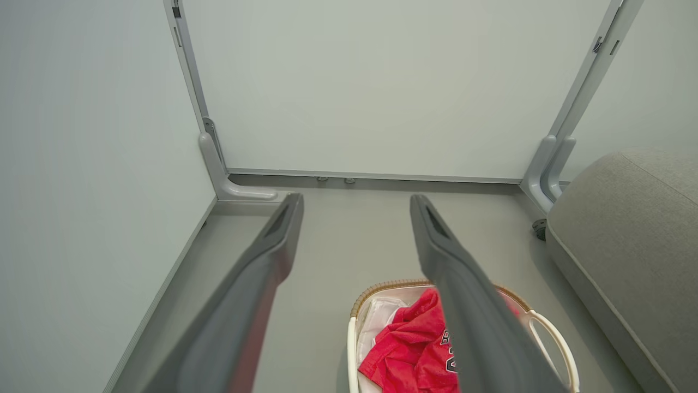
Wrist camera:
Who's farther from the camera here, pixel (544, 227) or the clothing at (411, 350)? Pixel (544, 227) sits farther back.
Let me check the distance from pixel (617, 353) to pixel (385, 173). approx 65.7 cm
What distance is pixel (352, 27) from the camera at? I'd say 58.5 cm.
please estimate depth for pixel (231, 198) Approximately 68.6 cm.
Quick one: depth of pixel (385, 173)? Its depth is about 81.7 cm.
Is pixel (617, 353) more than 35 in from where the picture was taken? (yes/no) No.
